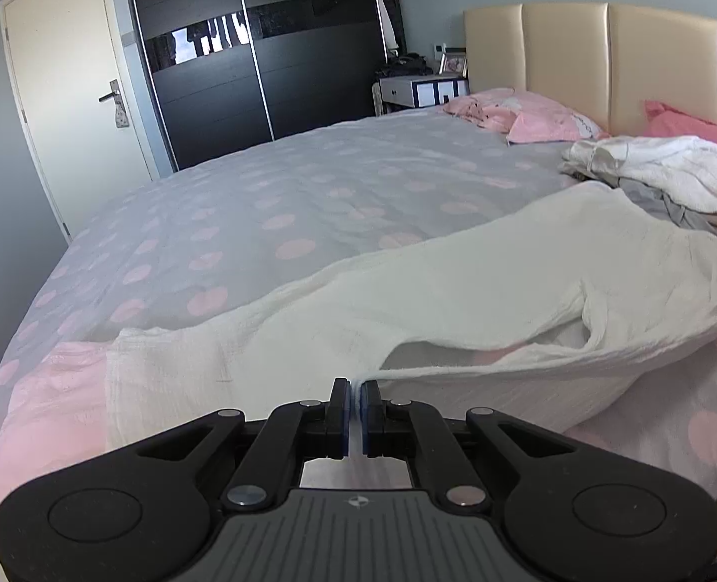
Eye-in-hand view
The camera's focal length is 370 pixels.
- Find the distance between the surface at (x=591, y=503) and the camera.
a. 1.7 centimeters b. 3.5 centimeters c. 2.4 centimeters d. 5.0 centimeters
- d.
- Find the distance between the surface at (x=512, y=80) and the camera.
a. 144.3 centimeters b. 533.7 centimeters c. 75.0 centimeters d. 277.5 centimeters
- a.
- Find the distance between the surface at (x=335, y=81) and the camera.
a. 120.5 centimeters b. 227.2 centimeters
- b.
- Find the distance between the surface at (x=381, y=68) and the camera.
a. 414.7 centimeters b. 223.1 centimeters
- b.
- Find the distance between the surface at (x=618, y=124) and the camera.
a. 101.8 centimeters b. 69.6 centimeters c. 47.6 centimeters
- a.
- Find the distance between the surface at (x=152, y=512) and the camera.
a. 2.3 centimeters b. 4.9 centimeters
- b.
